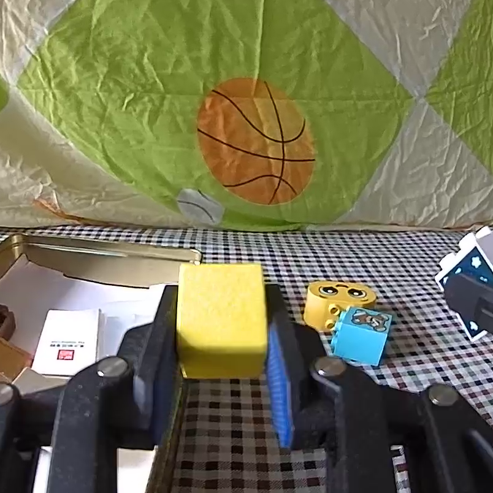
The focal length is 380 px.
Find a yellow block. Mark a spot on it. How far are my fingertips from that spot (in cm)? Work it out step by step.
Where the fingertips would meet: pixel (219, 298), depth ≈ 13.1 cm
Yellow block: pixel (222, 328), depth ≈ 9.6 cm
Ahead = object depth − fingertip depth = 9.6 − 13.1 = -3.5 cm
Right of the fingertips ≈ 0.1 cm
Down from the fingertips ≈ -0.1 cm
Straight-line distance = √(ahead² + right² + down²) = √((-3.5)² + 0.1² + (-0.1)²) = 3.5 cm
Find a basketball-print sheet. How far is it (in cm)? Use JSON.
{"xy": [168, 4], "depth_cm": 39.7}
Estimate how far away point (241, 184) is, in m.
0.471
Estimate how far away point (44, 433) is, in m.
0.061
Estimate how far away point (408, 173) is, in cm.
50.1
